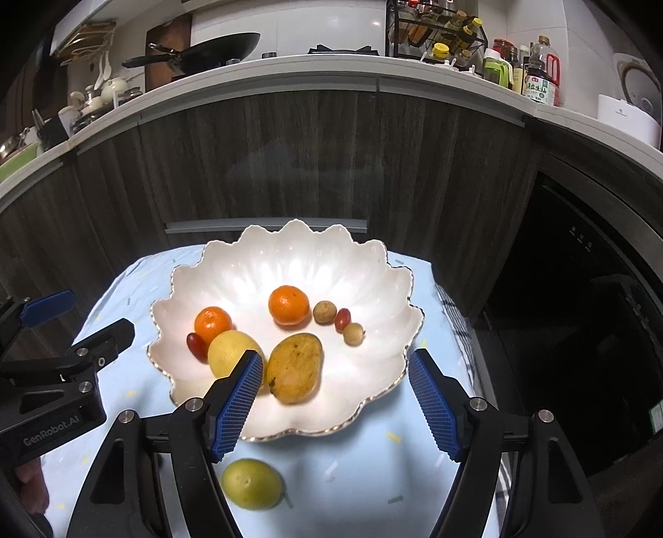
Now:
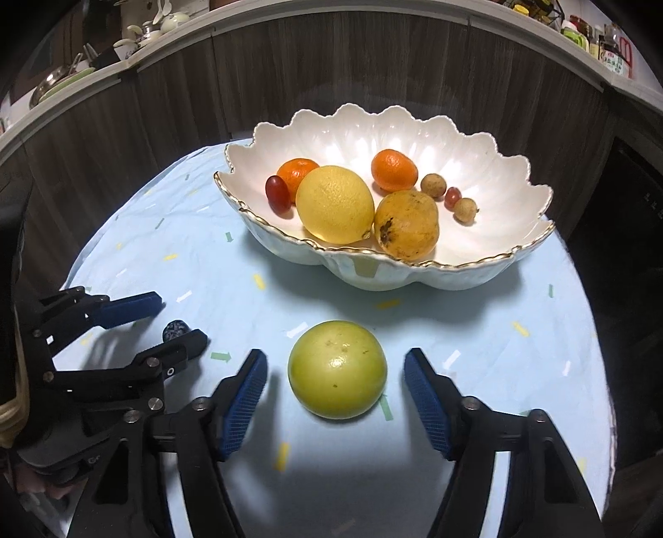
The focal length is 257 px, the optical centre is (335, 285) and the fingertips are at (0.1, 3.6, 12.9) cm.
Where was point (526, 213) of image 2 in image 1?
[403, 335]
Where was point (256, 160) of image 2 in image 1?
[178, 306]
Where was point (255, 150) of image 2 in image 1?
[174, 298]
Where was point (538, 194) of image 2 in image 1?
[413, 317]
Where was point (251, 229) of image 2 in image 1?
[174, 392]
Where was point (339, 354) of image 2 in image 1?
[244, 483]
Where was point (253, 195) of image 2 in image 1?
[178, 348]
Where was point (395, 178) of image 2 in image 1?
[288, 317]
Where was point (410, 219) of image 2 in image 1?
[288, 377]
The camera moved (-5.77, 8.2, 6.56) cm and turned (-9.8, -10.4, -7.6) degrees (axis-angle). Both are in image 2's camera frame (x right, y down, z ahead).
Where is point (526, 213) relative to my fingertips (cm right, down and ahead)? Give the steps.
Same point in image 1: (403, 335)
Lens distortion: too large to triangulate
Depth by eye ≈ 15.8 cm
Right of the camera ≈ 15.4 cm
Down from the camera ≈ -5.8 cm
Offset = (right, down, depth) - fingertips = (15.4, -5.8, 15.8) - (0.1, 3.6, 12.9) = (15.3, -9.4, 2.9) cm
Is that point where the fingertips would close? no
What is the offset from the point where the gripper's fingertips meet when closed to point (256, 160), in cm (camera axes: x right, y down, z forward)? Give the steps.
Same point in image 1: (178, 306)
Lens distortion: too large to triangulate
Depth by eye ≈ 21.8 cm
Right of the camera ≈ -7.6 cm
Down from the camera ≈ -12.0 cm
Offset = (right, down, depth) - fingertips = (-7.6, -12.0, 21.8) - (0.1, 3.6, 12.9) = (-7.7, -15.6, 8.9) cm
Is that point where the fingertips would close? no
